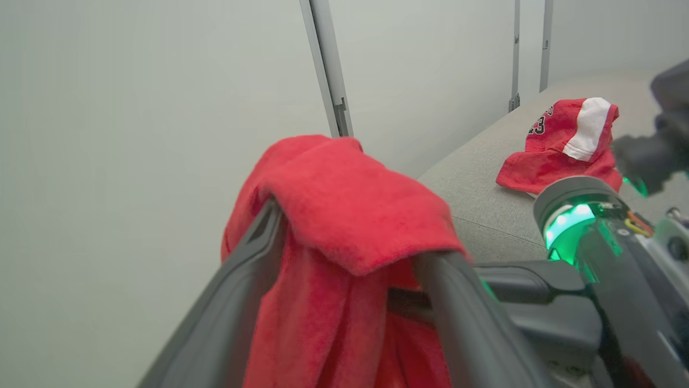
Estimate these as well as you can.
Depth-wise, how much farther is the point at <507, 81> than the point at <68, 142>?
906 mm
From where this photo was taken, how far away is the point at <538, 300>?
105 mm
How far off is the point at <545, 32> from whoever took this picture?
1223 mm
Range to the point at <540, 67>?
1323 mm
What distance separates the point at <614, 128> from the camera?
556 mm
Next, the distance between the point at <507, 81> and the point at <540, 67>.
171 mm
